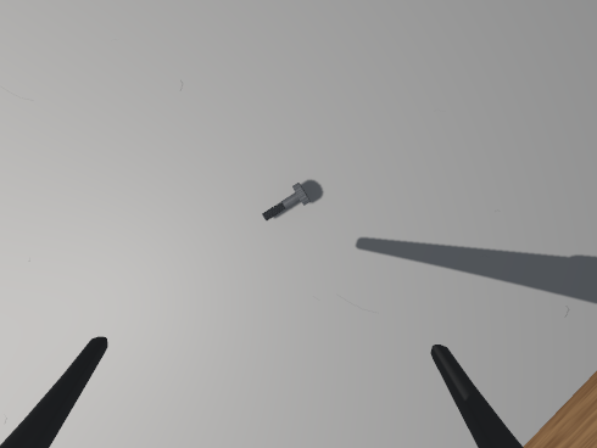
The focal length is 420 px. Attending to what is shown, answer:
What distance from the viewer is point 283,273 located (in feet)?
0.746

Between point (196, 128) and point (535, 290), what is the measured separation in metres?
0.197

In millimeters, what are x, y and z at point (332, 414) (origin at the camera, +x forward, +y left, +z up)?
(225, -18, -106)

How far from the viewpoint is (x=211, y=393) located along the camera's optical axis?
0.233 m

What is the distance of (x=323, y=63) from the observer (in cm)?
22.4

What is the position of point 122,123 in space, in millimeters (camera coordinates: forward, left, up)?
(237, 101, 57)

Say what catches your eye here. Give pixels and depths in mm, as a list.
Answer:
- bolt (288, 202): 218 mm

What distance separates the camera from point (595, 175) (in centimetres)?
21.1

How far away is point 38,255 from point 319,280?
170mm

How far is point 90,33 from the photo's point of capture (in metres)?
0.238

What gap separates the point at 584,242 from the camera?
211mm

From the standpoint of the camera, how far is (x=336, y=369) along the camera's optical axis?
0.225 metres

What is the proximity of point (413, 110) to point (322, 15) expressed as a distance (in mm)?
69

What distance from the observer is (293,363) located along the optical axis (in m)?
0.227

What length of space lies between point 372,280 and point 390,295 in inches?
0.48
